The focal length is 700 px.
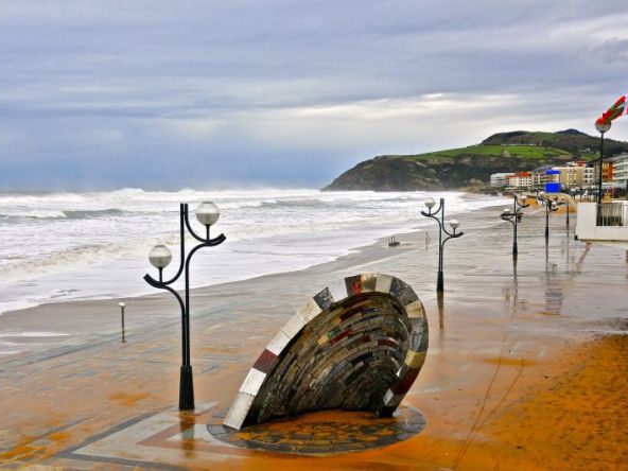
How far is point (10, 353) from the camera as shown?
16905 mm

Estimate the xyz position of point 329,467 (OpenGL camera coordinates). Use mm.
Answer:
(209, -3155, -9563)

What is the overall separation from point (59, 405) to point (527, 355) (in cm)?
1015

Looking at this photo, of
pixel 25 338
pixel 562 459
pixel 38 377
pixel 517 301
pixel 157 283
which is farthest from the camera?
pixel 517 301

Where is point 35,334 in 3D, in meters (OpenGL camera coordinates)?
(-7.56, -2.69, -19.06)

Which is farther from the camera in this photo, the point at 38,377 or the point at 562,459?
the point at 38,377

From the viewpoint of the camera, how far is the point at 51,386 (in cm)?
1404

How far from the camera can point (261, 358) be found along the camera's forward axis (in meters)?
10.8

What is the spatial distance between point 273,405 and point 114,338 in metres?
8.29

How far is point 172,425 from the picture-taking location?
11.5 metres

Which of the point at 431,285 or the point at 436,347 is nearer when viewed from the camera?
the point at 436,347

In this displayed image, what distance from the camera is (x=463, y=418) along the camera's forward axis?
38.8ft

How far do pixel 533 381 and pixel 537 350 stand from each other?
277 cm

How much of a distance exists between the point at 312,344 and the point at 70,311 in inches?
545

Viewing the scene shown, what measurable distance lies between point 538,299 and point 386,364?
14.1 meters

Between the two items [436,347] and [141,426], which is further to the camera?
[436,347]

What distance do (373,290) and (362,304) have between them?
25.1 inches

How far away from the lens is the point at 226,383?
46.5ft

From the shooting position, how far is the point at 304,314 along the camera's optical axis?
413 inches

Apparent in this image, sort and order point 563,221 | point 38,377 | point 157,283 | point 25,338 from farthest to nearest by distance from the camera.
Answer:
point 563,221 → point 25,338 → point 38,377 → point 157,283

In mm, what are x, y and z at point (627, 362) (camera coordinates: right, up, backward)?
(6951, -2811, -15594)

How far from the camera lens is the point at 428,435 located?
1095 cm

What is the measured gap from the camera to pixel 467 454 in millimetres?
10177
